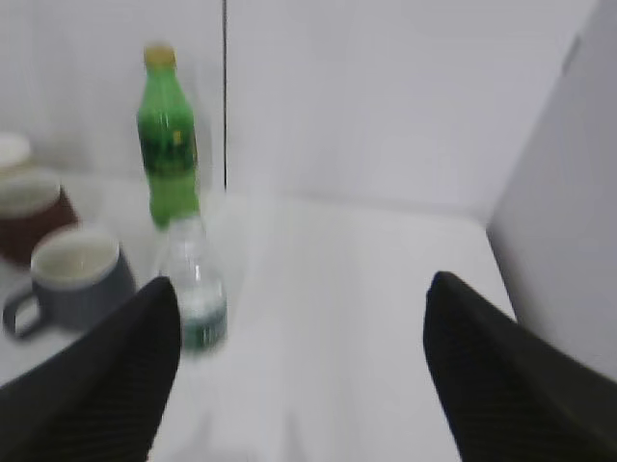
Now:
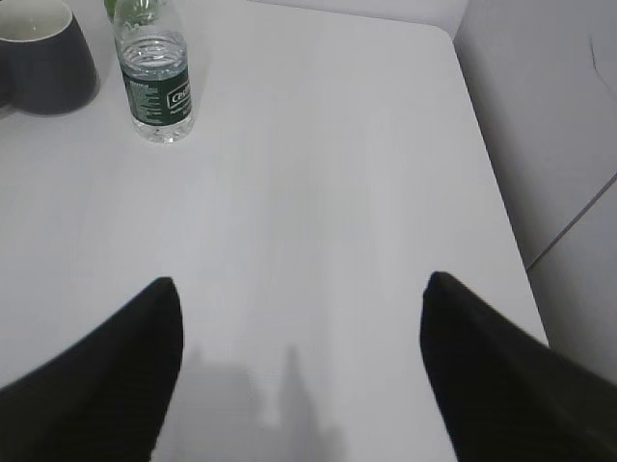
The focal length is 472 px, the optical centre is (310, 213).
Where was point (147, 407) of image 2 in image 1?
on the gripper
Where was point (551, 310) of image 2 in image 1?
out of view
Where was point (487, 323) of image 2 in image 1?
on the gripper
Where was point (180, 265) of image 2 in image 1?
out of view
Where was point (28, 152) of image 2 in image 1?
hidden
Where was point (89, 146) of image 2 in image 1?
hidden
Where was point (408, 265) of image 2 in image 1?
out of view
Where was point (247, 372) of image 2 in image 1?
out of view
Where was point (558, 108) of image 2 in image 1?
out of view
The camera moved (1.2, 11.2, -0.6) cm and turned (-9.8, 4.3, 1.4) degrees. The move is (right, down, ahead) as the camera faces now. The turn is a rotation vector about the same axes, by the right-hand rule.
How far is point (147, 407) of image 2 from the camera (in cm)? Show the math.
In image 1: it moves with the camera, so can't triangulate
Estimated depth: about 9.7 cm
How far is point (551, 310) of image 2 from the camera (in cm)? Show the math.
In image 1: out of view, so can't triangulate
Estimated depth: about 43.7 cm
